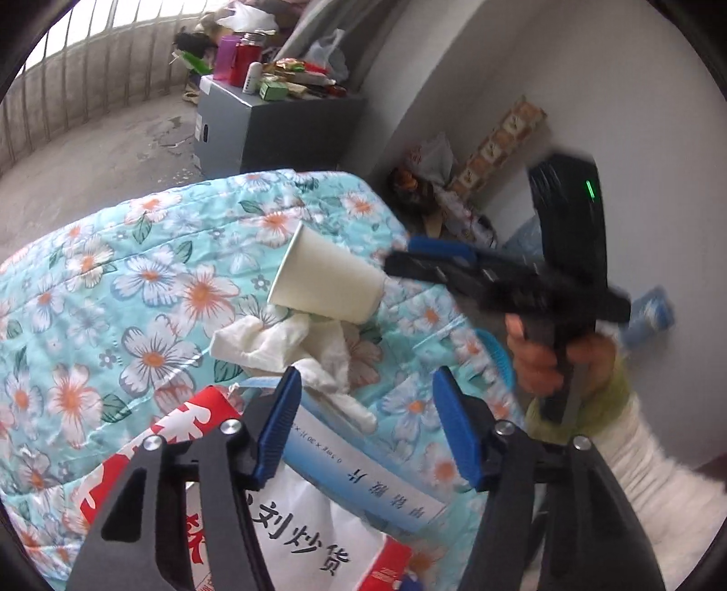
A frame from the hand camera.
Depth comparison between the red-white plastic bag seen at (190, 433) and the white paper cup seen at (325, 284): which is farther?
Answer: The white paper cup is farther.
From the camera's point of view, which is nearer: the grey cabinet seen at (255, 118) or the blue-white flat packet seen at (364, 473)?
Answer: The blue-white flat packet is closer.
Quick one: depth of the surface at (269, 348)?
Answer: 0.184 meters, roughly.
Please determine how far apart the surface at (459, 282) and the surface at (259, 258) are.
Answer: They're about 0.193 meters apart.
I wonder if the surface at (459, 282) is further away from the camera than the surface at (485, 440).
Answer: yes
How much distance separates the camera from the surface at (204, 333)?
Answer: Depth: 0.204 meters.
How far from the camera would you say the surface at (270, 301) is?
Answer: Estimated at 0.215 meters.
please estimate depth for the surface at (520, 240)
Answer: The surface at (520, 240) sits about 1.312 meters away.
